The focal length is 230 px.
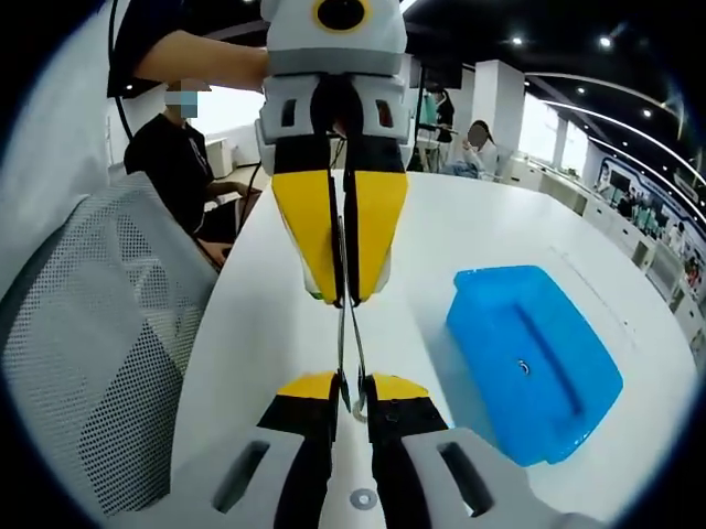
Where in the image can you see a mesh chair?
(100, 332)

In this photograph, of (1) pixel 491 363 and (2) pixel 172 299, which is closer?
(1) pixel 491 363

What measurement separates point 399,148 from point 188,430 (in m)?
0.218

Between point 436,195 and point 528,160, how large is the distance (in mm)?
3499

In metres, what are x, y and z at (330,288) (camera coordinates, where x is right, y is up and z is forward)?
(-0.008, -0.006, 0.075)

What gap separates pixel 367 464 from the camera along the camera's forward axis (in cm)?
10.6

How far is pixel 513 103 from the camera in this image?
8.463ft

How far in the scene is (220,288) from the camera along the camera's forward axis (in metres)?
0.224

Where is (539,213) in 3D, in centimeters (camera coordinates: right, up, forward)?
(55.3, 16.8, 52.2)

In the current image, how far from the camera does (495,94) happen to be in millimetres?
2509

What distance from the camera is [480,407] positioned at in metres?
0.134

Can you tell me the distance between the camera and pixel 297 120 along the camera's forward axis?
0.288ft

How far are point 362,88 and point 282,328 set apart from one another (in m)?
0.188

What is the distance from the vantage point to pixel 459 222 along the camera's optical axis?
0.390m

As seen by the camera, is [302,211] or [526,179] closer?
[302,211]

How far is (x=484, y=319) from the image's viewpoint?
0.141 m

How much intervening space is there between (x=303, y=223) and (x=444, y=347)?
0.534 feet

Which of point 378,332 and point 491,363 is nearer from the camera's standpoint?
point 491,363
